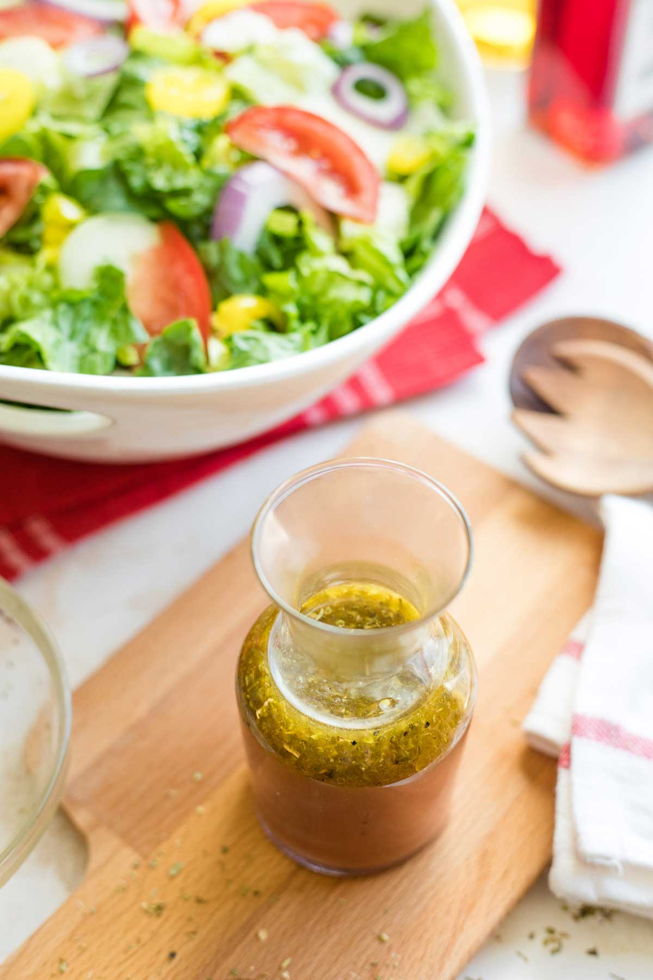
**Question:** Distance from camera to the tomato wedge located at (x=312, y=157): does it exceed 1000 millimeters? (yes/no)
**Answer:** No.

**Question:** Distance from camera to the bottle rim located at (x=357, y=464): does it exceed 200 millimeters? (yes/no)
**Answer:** Yes.

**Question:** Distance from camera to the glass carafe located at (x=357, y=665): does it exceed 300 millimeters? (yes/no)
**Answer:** Yes.

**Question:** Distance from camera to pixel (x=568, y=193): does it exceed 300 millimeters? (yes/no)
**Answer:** Yes.

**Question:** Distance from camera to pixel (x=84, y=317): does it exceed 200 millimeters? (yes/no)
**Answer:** Yes.

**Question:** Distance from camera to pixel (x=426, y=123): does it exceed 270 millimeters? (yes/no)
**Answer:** Yes.

